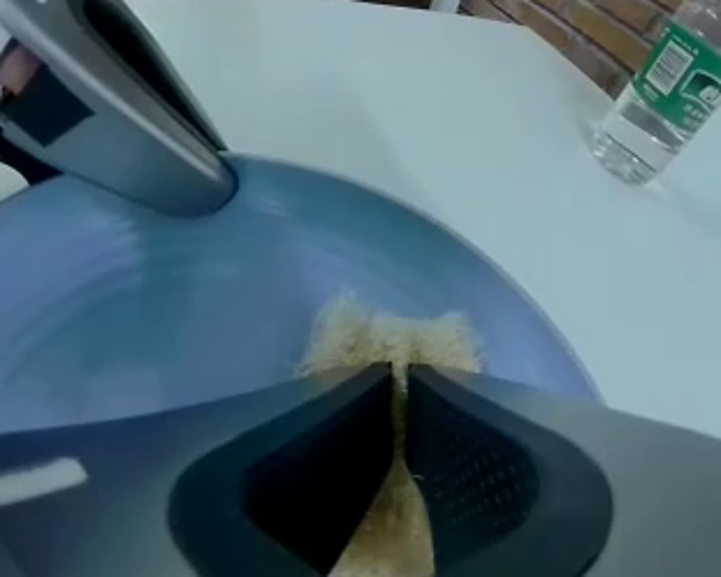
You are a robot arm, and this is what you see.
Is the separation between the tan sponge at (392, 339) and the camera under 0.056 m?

No.

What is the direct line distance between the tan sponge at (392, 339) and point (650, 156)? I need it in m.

About 0.226 m.

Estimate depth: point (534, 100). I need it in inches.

About 9.9 in.

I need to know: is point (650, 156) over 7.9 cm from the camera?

Yes.

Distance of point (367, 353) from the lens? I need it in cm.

About 13.2 cm.

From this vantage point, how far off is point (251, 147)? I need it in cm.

About 17.3 cm.

